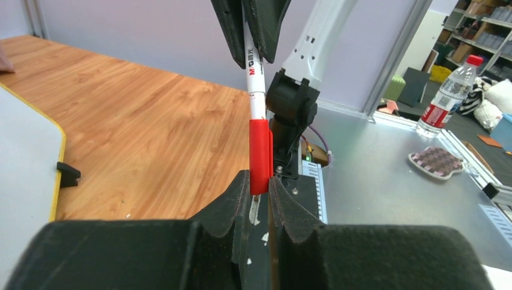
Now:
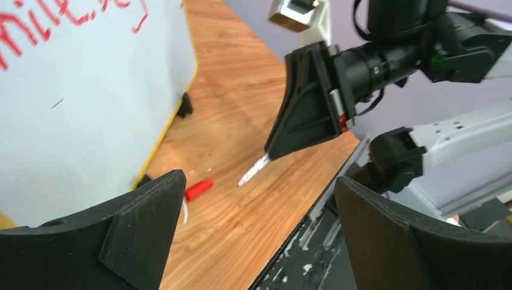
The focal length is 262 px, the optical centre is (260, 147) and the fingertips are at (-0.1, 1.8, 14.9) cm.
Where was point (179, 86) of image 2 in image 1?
[49, 161]
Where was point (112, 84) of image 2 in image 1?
out of view
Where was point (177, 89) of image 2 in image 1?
[49, 164]
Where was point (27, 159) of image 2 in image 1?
out of view
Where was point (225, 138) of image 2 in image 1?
[132, 176]
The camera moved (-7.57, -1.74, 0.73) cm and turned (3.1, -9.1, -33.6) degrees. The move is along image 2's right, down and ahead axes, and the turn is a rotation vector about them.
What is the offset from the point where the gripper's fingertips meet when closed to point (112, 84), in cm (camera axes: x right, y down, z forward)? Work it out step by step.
In image 1: out of view, so can't triangulate
Estimated depth ≈ 21.7 cm
Right of the camera ≈ -12.4 cm
Down from the camera ≈ -5.3 cm
From the fingertips = (right, down, depth) - fingertips = (-12.4, -5.3, 21.7) - (-0.1, 1.8, 14.9) = (-12.3, -7.1, 6.8) cm
Between the fingers? no
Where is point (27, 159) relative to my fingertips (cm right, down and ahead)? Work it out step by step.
In image 1: out of view, so can't triangulate
Estimated depth ≈ 14.4 cm
Right of the camera ≈ -13.0 cm
Down from the camera ≈ 0.7 cm
From the fingertips = (right, down, depth) - fingertips = (-13.0, 0.7, 14.4) - (-0.1, 1.8, 14.9) = (-12.9, -1.1, -0.5) cm
Between the fingers? no
